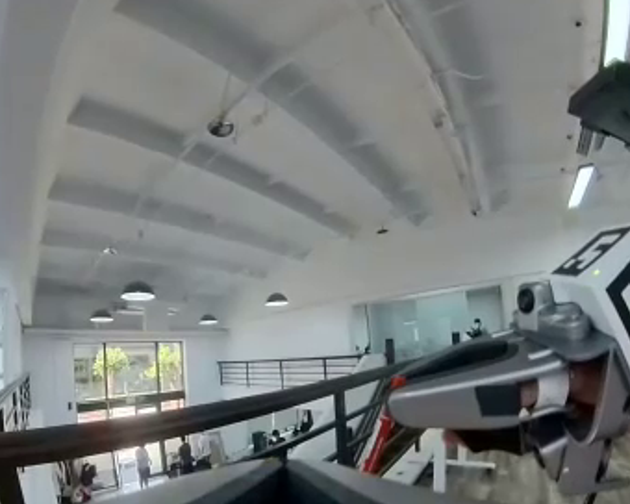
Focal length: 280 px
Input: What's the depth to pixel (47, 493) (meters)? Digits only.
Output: 1.04
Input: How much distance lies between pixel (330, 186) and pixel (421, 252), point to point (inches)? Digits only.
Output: 84
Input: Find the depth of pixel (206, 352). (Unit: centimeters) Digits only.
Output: 540
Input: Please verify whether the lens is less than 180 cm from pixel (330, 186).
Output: no
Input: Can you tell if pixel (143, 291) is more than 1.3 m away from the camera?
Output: yes
